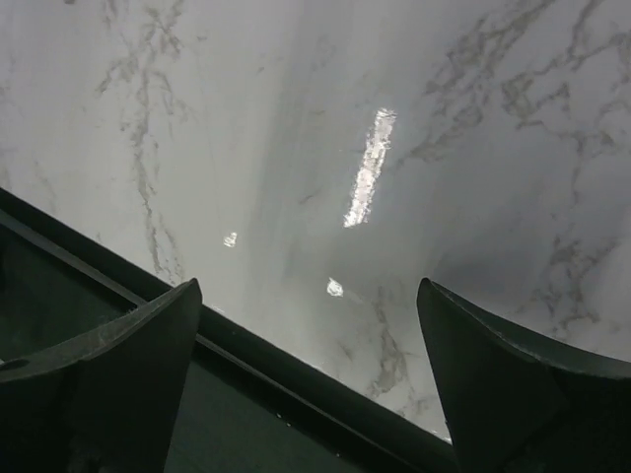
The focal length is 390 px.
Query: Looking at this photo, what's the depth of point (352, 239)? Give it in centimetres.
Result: Approximately 16.5 cm.
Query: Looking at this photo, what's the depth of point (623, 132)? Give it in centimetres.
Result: Approximately 11.7 cm.
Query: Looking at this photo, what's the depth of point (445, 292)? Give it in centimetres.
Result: Approximately 13.0 cm.
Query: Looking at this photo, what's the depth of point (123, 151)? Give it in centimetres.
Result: Approximately 22.2 cm.
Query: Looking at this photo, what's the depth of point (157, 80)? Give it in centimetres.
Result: Approximately 20.1 cm.
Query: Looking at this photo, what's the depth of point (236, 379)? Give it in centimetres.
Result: Approximately 21.3 cm.
